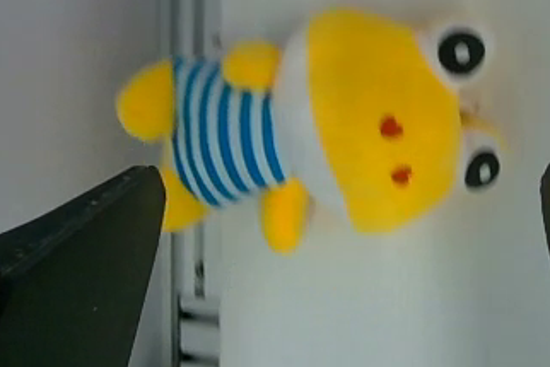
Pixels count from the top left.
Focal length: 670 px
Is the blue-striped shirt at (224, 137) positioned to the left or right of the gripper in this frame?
left
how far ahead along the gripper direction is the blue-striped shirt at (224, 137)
~13.1 centimeters
